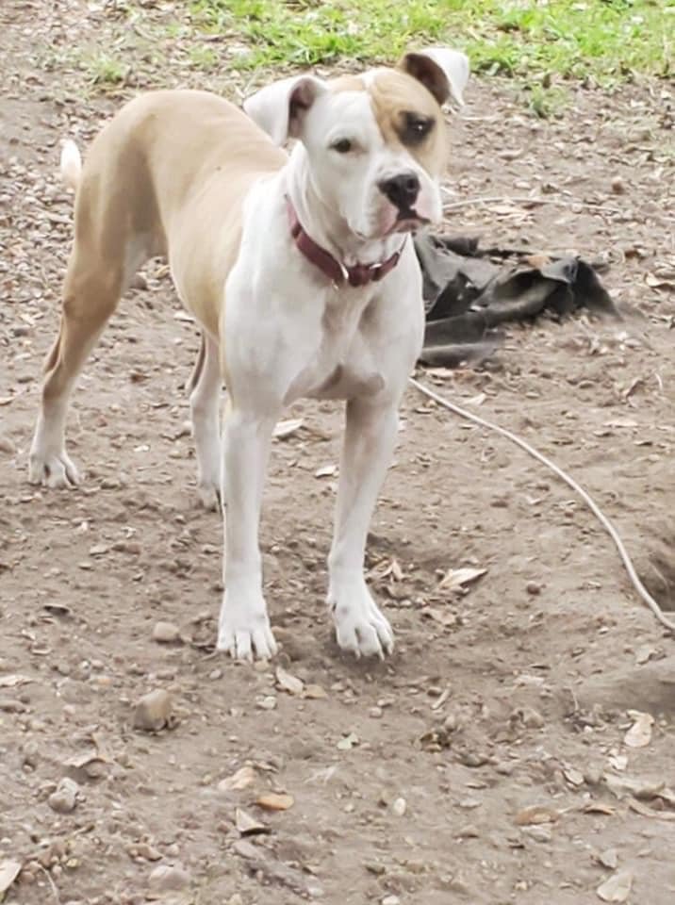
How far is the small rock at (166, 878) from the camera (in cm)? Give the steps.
Edges: (148, 878), (189, 878)
Actual span ≈ 8.1 cm
Span in the image = 189 − 148 = 41 px
Focal length ≈ 1670 px
Depth = focal length × actual span ÷ span in the image = 1670 × 8.1 ÷ 41 = 329.9 cm
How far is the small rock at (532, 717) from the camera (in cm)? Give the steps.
Edges: (518, 718), (543, 719)
Actual span ≈ 6.1 cm
Span in the image = √((543 − 518)² + (719 − 718)²) = 25 px
Depth = focal length × actual span ÷ span in the image = 1670 × 6.1 ÷ 25 = 407.5 cm
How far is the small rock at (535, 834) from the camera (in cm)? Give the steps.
Edges: (522, 832), (552, 832)
Actual span ≈ 6.5 cm
Span in the image = 552 − 522 = 30 px
Depth = focal length × actual span ÷ span in the image = 1670 × 6.5 ÷ 30 = 361.8 cm
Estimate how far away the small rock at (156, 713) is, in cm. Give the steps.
Edges: (153, 690), (153, 732)
Actual span ≈ 10.0 cm
Span in the image = 732 − 690 = 42 px
Depth = focal length × actual span ÷ span in the image = 1670 × 10.0 ÷ 42 = 397.6 cm
